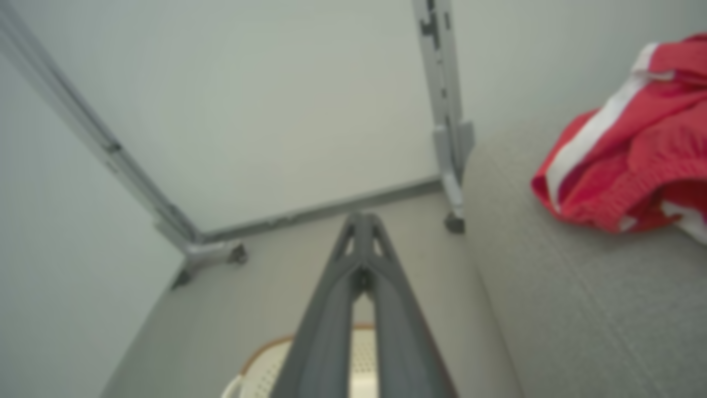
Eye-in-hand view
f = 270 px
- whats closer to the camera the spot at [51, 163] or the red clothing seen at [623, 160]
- The red clothing seen at [623, 160].
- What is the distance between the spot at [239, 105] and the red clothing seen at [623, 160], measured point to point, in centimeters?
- About 80.1cm.
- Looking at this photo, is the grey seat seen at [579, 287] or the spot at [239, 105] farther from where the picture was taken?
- The spot at [239, 105].
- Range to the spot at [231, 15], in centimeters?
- About 63.1cm.
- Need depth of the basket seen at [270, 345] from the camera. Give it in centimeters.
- About 48.1cm.
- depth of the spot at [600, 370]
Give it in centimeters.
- About 19.9cm.
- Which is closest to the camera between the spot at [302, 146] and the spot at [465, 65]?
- The spot at [465, 65].
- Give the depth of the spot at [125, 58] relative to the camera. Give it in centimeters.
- About 69.7cm.
